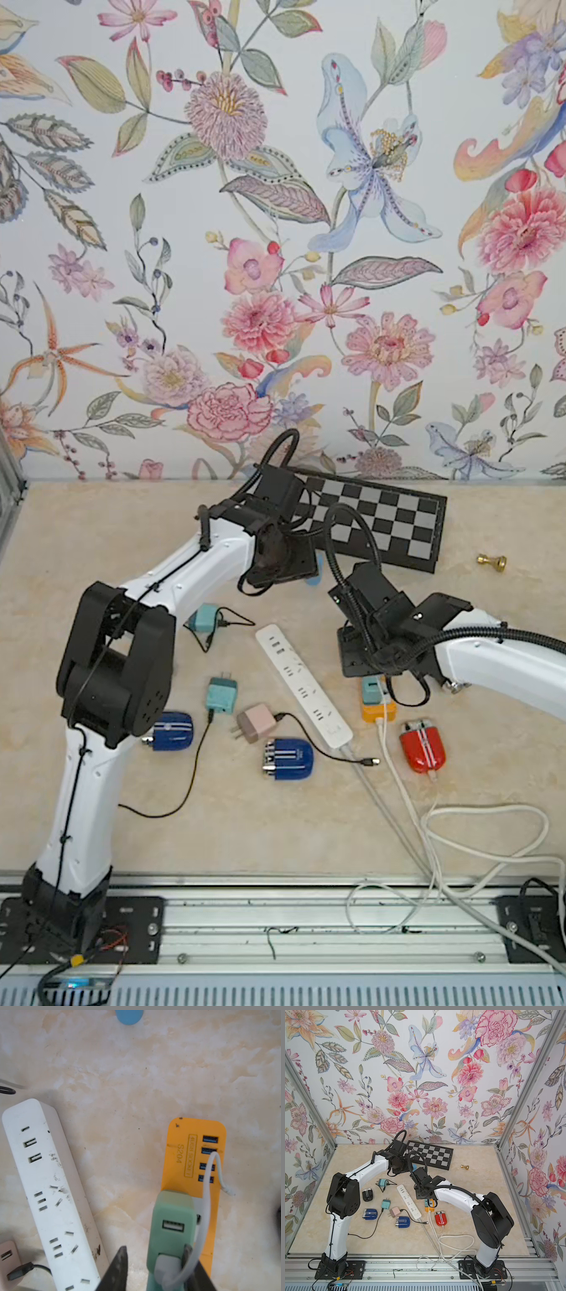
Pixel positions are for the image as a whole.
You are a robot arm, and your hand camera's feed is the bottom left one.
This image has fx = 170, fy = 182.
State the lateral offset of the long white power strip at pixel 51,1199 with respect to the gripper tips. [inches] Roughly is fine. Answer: Looks like 4 in to the left.
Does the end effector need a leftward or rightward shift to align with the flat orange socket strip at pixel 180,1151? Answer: Right, as far as I can tell.
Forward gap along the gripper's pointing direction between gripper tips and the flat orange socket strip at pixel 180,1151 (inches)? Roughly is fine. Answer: 3 in from the fingertips.
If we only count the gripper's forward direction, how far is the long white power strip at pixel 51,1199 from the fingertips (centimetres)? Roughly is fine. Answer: That'd be 6 cm.
